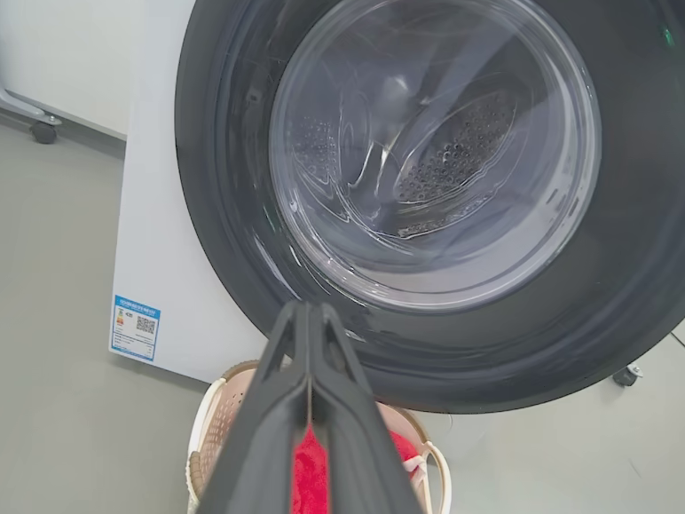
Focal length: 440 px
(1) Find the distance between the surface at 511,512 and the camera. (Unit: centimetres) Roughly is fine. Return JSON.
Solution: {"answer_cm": 68}
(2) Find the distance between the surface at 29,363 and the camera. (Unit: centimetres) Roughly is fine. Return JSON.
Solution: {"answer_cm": 58}
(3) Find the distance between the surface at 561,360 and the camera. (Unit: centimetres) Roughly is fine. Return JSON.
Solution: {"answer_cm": 38}
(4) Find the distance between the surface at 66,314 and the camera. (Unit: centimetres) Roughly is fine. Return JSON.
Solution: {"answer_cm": 67}
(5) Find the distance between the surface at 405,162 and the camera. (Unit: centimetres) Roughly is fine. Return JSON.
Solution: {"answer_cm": 49}
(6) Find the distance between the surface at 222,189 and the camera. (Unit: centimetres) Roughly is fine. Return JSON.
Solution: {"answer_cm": 45}
